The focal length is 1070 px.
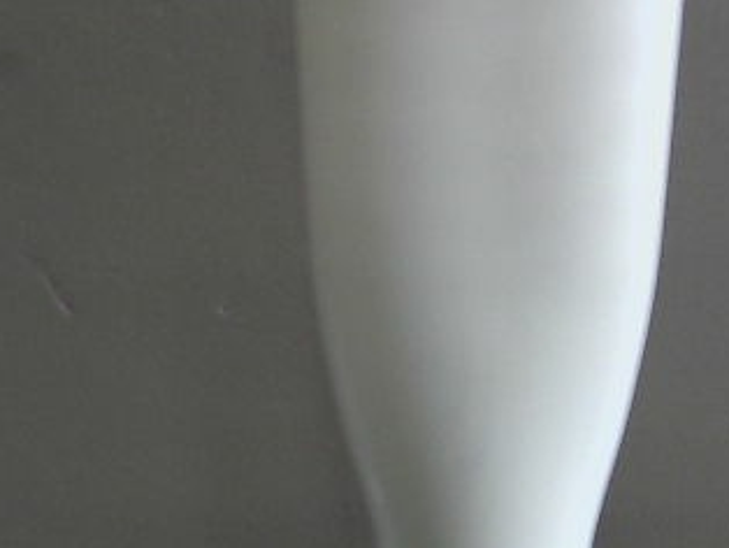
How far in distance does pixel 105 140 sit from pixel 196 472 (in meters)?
0.11

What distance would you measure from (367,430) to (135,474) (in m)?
0.23

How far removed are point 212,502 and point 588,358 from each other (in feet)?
0.79

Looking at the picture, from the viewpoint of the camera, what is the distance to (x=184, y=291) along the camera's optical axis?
30.3cm

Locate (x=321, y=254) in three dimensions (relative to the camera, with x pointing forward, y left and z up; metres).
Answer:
(0.123, 0.005, 0.002)

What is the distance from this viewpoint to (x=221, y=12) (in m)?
0.27

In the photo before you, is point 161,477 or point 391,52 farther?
point 161,477

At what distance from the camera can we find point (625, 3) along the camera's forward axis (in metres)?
0.11

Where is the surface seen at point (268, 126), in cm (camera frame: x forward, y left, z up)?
(27.9, 2.5, 3.9)

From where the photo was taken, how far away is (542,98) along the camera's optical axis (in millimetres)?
107

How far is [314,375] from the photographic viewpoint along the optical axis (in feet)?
1.03

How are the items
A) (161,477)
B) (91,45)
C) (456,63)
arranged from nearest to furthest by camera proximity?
1. (456,63)
2. (91,45)
3. (161,477)

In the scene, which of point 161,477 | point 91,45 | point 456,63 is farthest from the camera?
point 161,477

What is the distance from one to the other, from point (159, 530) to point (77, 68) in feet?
0.49

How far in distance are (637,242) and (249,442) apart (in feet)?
0.74

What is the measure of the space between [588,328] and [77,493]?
0.26 m

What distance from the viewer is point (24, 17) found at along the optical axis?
0.27 m

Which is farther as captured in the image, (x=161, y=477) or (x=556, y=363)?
(x=161, y=477)

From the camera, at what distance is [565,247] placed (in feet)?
0.36

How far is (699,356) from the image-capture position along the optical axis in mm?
309

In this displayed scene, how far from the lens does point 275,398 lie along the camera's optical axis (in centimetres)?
31.9

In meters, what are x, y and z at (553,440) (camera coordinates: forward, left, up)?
(0.116, -0.020, -0.018)

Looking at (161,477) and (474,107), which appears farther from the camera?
(161,477)
